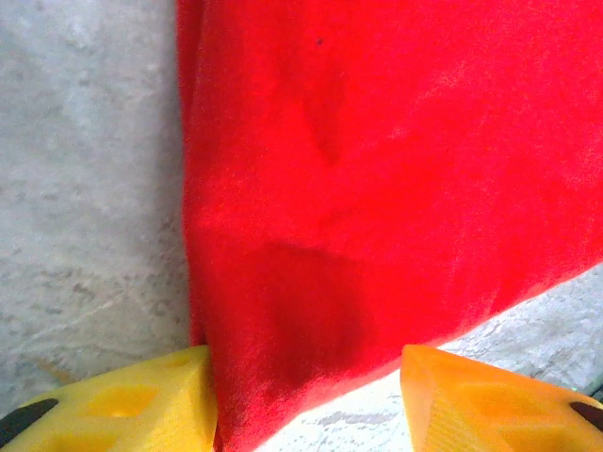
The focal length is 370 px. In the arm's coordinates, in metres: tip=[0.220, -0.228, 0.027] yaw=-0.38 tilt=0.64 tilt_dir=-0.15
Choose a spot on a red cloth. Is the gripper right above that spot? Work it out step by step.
Red cloth: pixel (394, 155)
Going straight down, the gripper lands at: (305, 360)
Gap right in the picture ≈ 0.033 m
Gap up in the picture ≈ 0.049 m
Picture right, in the arm's axes = (cos(yaw), sin(yaw)) = (cos(-0.38), sin(-0.38)) = (0.929, -0.371)
Picture up, in the arm's axes = (-sin(yaw), cos(yaw)) = (0.371, 0.929)
Move = gap right × picture right + gap up × picture up = 0.033 × (0.929, -0.371) + 0.049 × (0.371, 0.929) = (0.049, 0.033) m
Target = tip + move = (0.220, -0.228) + (0.049, 0.033) = (0.269, -0.195) m
Length of the move = √(0.049² + 0.033²) = 0.059 m
Lined up (within 0.02 m)? 0.059 ≥ 0.02, so no
